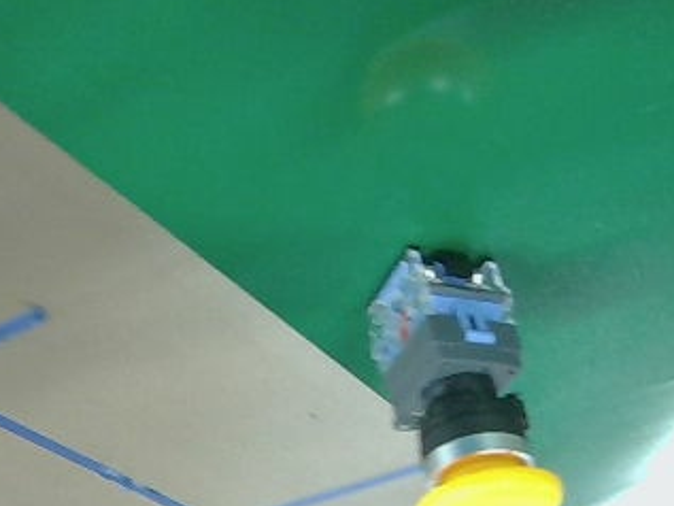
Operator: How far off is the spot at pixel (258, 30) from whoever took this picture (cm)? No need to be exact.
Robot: Estimated at 21 cm.
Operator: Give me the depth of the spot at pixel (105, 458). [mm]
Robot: About 544 mm from the camera.
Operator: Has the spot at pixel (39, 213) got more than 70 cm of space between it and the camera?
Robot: no
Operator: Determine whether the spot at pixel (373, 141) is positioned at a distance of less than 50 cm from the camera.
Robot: yes
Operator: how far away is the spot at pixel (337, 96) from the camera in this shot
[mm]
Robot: Roughly 233 mm from the viewpoint.
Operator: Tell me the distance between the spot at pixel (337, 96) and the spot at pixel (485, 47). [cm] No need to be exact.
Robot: About 4 cm.
